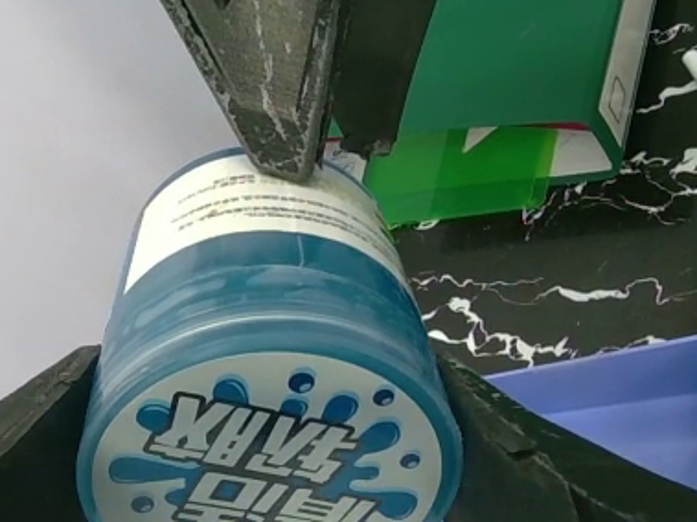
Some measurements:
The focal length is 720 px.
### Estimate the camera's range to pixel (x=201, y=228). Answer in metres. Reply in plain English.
Measured from the camera, pixel (x=201, y=228) is 0.126 m away.

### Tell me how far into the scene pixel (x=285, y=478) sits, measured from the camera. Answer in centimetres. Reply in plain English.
From the viewpoint of this photo, pixel (x=285, y=478) is 11.0 cm away.

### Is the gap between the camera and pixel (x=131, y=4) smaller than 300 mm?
nope

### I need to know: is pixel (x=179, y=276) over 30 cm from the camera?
nope

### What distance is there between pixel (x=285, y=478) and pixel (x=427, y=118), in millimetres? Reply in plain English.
The Euclidean distance from pixel (x=285, y=478) to pixel (x=427, y=118) measures 423 mm.

